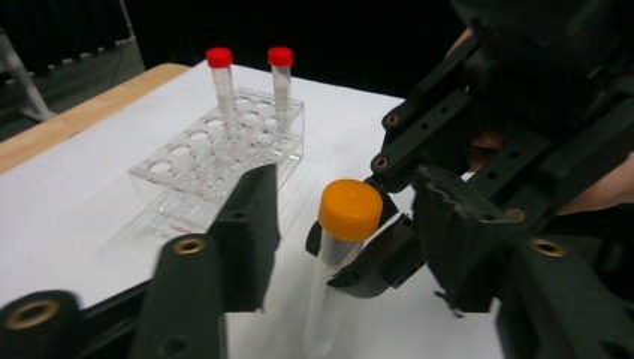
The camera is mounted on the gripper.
Q: In top-left-origin pixel coordinates, is the y of the red cap at 280,54 minus the y of the orange cap at 350,207 negative or positive?
A: Negative
Q: If this image loads line by line from the bottom up, which of the orange cap at 350,207 or the red cap at 280,54 appears on screen first?
A: The orange cap
